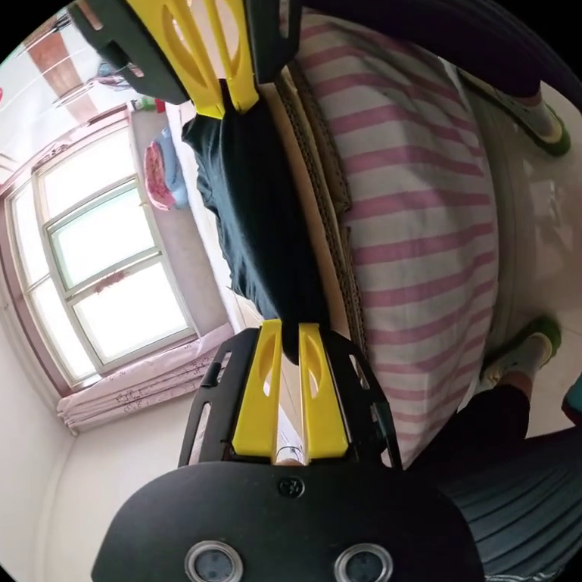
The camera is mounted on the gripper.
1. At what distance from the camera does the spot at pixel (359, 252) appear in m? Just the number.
0.44
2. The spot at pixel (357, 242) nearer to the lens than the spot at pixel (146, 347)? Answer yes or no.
Yes.
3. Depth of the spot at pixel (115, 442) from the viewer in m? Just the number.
2.86
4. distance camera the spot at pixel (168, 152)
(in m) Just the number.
2.84
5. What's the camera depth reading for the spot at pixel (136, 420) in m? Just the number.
3.40
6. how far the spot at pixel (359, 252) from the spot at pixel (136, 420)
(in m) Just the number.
5.50
